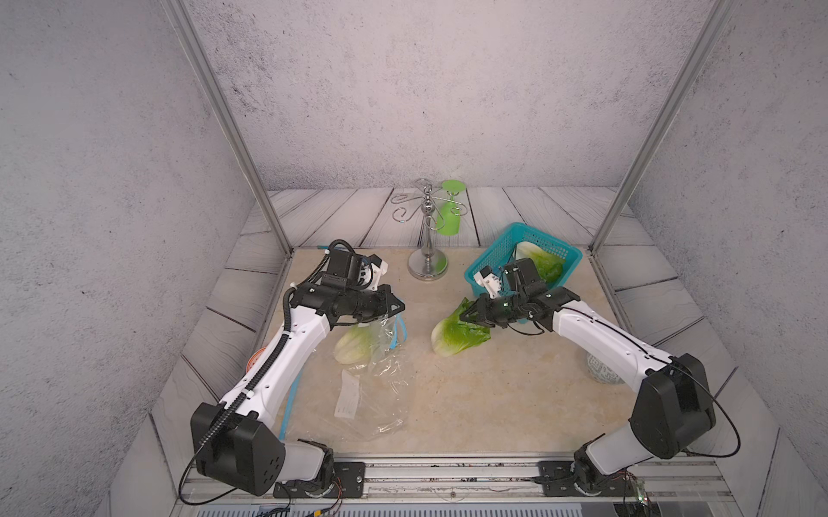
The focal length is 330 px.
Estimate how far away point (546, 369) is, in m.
0.928
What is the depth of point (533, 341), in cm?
98.5
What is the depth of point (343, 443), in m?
0.805
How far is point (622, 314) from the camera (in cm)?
109.8
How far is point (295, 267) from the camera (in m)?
1.203
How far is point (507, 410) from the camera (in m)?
0.853
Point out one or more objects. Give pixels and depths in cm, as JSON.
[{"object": "green plastic cup", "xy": [448, 217], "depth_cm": 108.3}, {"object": "silver metal cup stand", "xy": [431, 211], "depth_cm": 97.6}]
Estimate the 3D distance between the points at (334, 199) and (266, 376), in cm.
78.1
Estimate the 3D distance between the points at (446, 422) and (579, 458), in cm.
30.8
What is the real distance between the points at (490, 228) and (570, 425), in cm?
68.2
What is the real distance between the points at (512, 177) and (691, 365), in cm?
75.0
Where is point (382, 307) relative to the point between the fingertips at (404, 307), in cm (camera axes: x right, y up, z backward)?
-4.0, 1.1, 9.5
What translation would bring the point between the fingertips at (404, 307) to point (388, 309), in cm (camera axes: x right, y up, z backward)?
-2.5, 0.8, 10.7
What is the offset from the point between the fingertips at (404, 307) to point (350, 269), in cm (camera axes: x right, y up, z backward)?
-9.4, 9.1, 15.1
